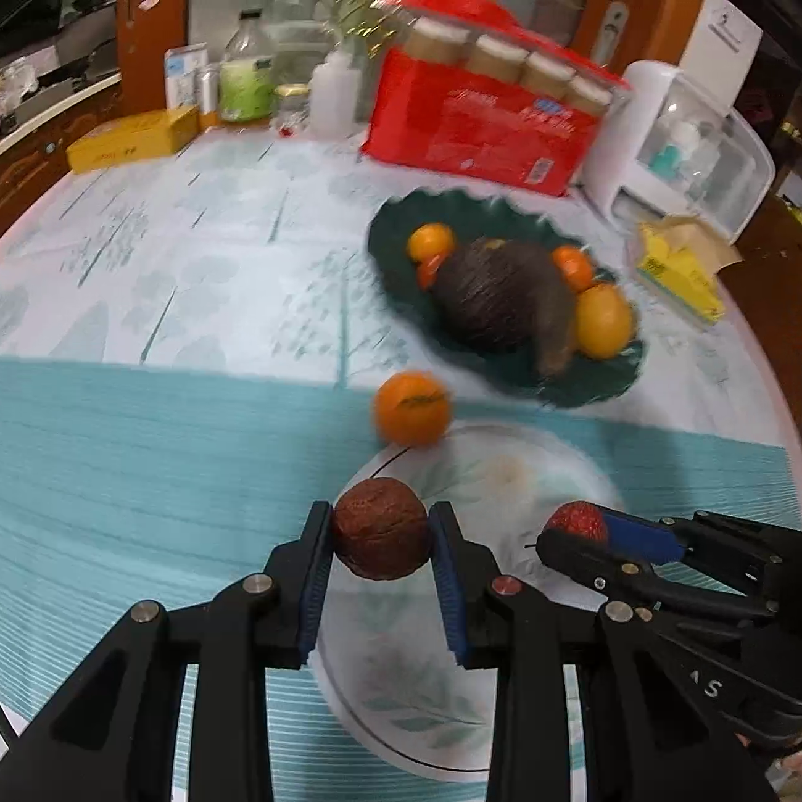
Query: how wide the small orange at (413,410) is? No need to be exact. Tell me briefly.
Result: Just about 4 centimetres.
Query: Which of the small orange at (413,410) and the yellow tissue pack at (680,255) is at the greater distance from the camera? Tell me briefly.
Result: The farther one is the yellow tissue pack.
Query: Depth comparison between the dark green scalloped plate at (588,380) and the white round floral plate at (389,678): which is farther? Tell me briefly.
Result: Farther: the dark green scalloped plate
